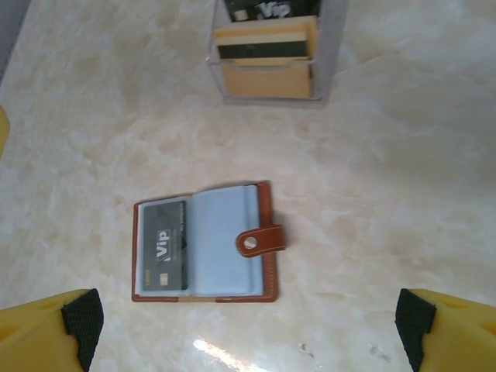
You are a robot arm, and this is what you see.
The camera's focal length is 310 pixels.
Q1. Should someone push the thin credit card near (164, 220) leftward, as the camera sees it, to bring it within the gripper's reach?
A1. No

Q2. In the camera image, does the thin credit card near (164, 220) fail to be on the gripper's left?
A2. No

